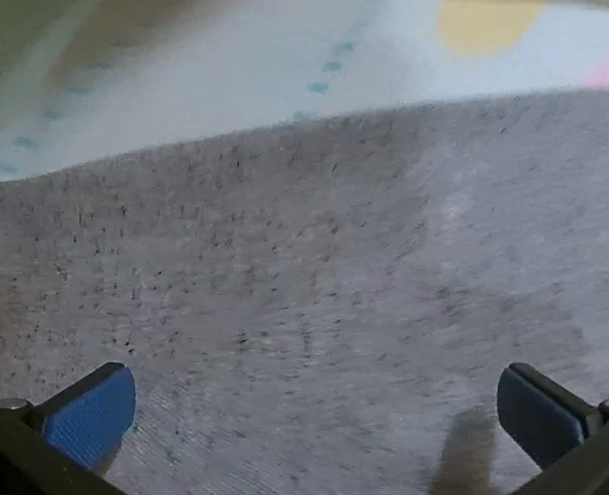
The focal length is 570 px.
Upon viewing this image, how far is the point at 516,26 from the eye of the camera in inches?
10.46

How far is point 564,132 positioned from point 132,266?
178mm

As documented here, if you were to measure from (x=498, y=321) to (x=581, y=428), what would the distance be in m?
0.075

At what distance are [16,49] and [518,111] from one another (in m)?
0.326

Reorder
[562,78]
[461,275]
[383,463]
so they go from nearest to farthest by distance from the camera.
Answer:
[383,463] → [461,275] → [562,78]

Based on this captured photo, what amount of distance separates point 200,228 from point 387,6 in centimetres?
17.2

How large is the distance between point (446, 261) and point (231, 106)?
12.7cm

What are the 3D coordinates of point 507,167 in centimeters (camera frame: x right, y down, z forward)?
(7.6, -3.0, 20.4)

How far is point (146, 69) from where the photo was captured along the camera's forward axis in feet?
0.951

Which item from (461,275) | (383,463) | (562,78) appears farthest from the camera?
(562,78)

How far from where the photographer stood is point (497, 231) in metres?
0.187

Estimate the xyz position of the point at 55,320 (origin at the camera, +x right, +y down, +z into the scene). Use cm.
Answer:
(-9.0, 2.6, 19.2)

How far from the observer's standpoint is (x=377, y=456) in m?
0.147

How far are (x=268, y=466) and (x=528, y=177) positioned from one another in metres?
0.137

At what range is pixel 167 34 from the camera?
31.1cm

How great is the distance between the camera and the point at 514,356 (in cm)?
15.8

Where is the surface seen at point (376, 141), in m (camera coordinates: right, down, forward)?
(0.029, -0.042, 0.224)

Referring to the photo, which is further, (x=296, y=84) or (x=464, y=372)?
(x=296, y=84)

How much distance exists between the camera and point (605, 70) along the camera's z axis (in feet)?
0.770

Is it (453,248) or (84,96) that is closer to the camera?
(453,248)

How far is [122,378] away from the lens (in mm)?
126

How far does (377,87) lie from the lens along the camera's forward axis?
0.809 feet

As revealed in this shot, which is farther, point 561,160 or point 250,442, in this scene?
point 561,160
